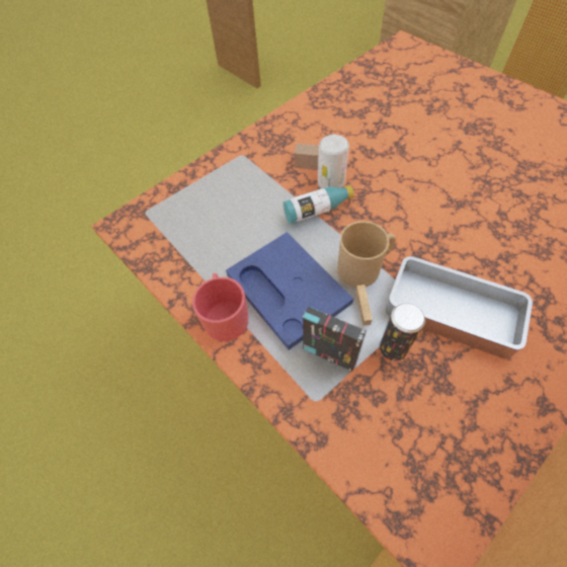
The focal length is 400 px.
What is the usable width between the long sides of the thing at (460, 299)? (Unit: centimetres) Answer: 11 cm
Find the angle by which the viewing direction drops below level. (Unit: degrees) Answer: 58 deg
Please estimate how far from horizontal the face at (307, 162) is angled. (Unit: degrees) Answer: 90 deg
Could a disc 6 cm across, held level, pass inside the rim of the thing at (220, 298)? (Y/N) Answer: Y
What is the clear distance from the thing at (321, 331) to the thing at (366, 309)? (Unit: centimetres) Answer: 7 cm
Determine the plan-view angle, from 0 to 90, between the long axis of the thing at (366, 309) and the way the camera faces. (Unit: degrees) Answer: 1 deg
